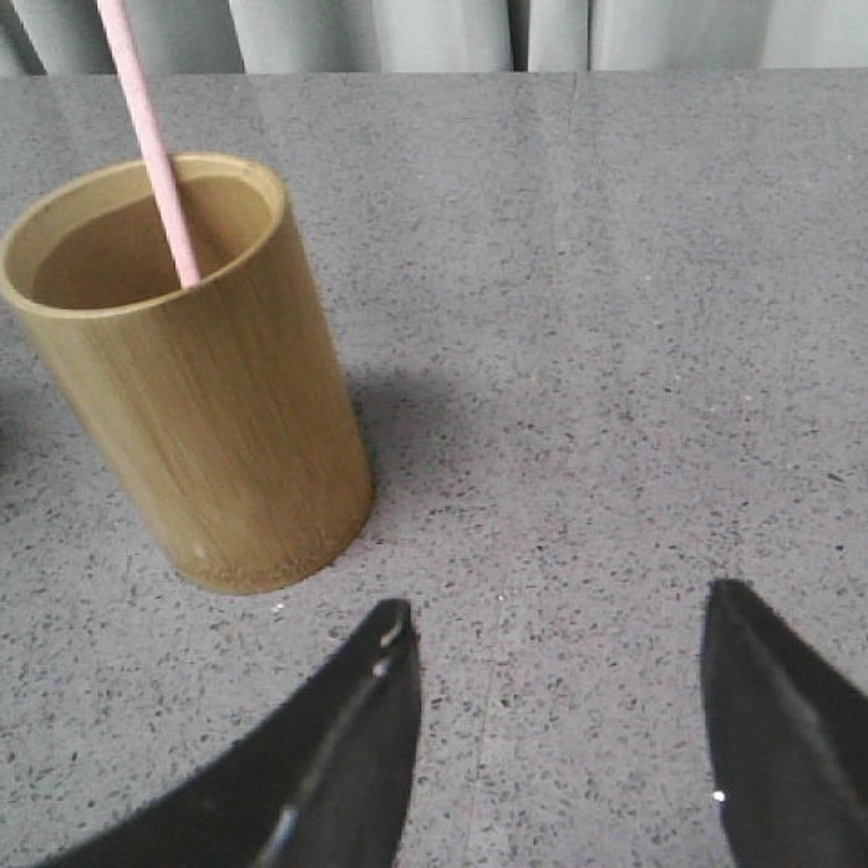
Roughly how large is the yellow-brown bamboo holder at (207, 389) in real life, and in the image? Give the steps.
True size ≈ 14.6 cm
Edge pixels: (101, 170), (334, 555)
Size in the image = √((334 - 101)² + (555 - 170)²) = 450 px
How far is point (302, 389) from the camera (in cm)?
27.3
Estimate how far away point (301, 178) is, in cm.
52.1
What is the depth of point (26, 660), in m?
0.302
